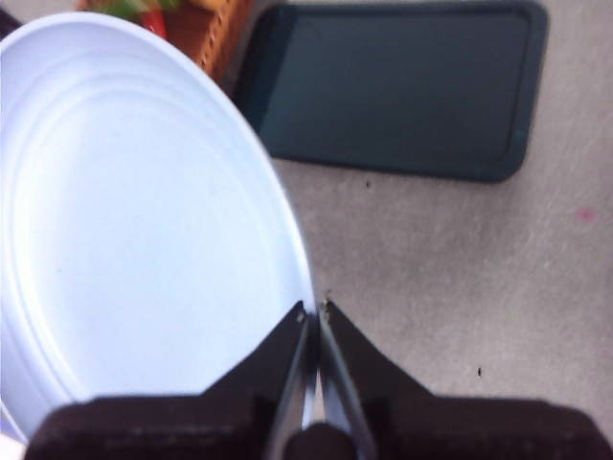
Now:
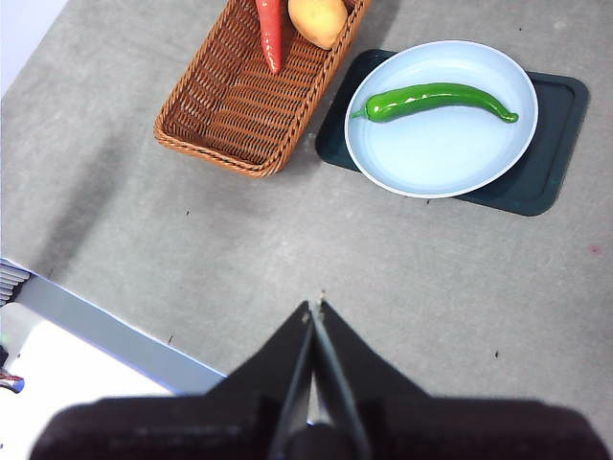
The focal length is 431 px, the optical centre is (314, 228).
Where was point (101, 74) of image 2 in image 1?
out of view
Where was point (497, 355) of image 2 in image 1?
[480, 372]
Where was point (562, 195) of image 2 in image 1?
[533, 149]
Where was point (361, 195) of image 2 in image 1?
[286, 189]
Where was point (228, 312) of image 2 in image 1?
hidden
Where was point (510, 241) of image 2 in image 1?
[475, 219]
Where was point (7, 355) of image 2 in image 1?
out of view
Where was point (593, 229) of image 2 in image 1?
[579, 188]
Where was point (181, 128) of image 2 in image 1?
hidden
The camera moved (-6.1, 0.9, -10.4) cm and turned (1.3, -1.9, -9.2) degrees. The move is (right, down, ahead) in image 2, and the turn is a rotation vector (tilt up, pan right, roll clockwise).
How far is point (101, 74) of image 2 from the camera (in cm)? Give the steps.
In image 1: out of view, so can't triangulate
Depth ≈ 70.7 cm
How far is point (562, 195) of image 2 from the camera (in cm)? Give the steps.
In image 1: (533, 149)
Lens distortion: small
With the camera's turn undone = (533, 149) rotated by (-1.3, 1.9, 9.2) degrees = (560, 195)
Parallax in x = 560 - 562 = -2 px, too small to triangulate
Depth ≈ 43.0 cm
